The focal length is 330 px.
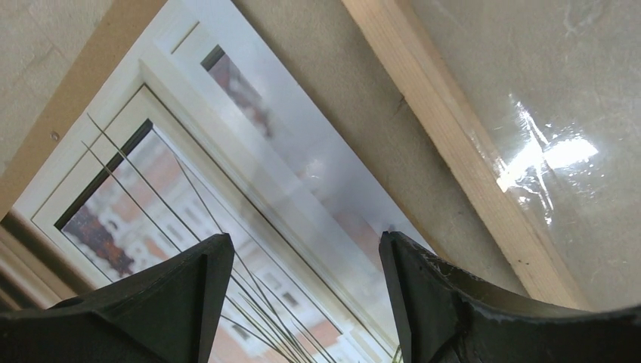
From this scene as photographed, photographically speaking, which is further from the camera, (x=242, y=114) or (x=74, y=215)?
(x=74, y=215)

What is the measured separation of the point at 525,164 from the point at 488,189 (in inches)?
0.70

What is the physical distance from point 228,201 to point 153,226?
0.05 m

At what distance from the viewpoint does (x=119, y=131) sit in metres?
0.16

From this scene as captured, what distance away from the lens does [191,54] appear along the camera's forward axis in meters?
0.14

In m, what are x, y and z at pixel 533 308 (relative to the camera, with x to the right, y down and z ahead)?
(0.042, 0.025, 0.065)

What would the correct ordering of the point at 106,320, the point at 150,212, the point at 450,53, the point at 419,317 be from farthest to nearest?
the point at 150,212, the point at 450,53, the point at 419,317, the point at 106,320

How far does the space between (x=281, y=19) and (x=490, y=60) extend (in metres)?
0.08

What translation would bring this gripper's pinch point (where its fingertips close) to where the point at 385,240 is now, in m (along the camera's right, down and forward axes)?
(0.035, 0.001, 0.001)

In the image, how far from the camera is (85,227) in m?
0.19

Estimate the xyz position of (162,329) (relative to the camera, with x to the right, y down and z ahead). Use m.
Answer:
(-0.044, 0.039, 0.086)

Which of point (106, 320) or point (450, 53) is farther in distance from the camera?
point (450, 53)

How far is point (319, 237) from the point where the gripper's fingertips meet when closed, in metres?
0.01

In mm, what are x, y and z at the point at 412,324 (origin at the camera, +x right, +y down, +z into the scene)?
(30, 49, 113)

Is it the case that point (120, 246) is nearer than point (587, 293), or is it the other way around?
point (587, 293)

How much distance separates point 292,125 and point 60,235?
6.52 inches

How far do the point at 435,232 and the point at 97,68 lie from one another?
0.585 feet

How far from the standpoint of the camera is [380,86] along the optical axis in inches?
5.27

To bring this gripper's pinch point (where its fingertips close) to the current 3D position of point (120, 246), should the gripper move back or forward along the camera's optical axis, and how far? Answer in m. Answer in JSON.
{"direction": "forward", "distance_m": 0.040}

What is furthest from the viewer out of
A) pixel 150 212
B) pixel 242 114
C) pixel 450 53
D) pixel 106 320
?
pixel 150 212

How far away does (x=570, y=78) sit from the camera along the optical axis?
122 millimetres

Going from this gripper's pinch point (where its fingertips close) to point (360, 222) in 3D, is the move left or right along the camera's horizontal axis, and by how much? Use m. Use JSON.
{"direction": "right", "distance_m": 0.024}

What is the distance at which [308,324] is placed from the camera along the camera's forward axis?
18.2 cm

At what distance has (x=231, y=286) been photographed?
18.3 cm

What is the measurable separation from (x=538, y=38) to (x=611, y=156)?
5.6cm

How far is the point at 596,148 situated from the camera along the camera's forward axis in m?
0.13

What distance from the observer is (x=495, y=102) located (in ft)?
0.42
